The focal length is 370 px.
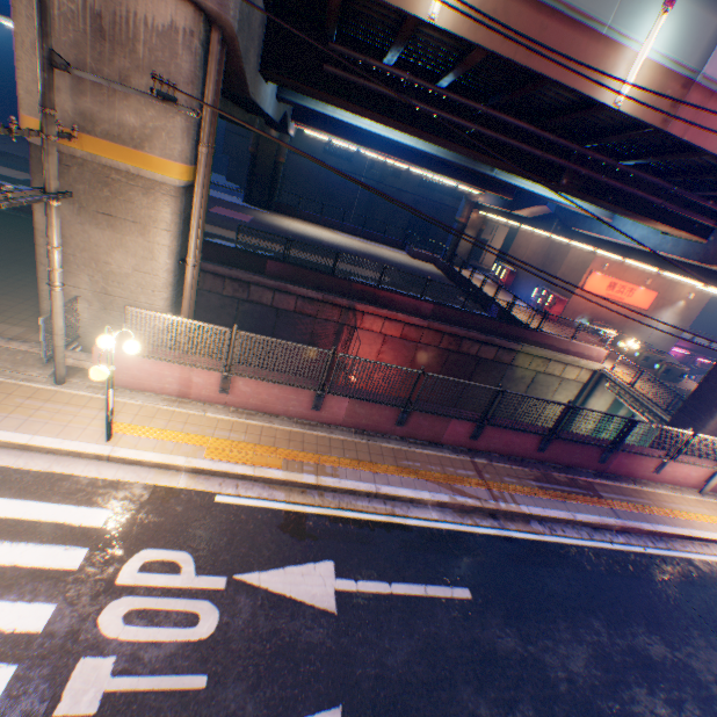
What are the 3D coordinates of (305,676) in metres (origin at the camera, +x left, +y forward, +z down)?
(0.74, 5.27, 4.48)

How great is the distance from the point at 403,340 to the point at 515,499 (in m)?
12.4

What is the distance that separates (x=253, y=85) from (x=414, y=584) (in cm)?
1303

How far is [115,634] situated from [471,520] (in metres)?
7.07

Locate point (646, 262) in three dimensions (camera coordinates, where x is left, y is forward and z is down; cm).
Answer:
(-1451, 1859, -483)

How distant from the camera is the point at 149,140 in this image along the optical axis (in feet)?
25.6

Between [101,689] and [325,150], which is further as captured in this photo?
[325,150]

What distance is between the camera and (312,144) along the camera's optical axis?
4420cm

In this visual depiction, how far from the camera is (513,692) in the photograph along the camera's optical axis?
232 inches

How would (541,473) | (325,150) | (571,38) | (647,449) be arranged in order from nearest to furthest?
1. (571,38)
2. (541,473)
3. (647,449)
4. (325,150)

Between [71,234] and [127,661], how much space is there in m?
8.54

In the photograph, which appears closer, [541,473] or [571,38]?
[571,38]

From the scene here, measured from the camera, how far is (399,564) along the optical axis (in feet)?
23.8

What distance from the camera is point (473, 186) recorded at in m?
28.5

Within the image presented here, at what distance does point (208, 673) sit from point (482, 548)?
5.73 metres

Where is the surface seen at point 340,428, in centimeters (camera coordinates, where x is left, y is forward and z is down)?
(48, 1001, 188)

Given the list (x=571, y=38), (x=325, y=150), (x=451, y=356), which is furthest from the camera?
(x=325, y=150)

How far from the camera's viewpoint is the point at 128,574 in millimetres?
5708

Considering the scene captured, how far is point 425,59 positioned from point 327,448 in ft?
36.4

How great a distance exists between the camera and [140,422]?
8.14 m

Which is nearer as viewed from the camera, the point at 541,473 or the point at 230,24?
the point at 230,24

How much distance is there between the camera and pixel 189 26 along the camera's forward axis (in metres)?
7.06

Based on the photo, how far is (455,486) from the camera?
9.42 meters
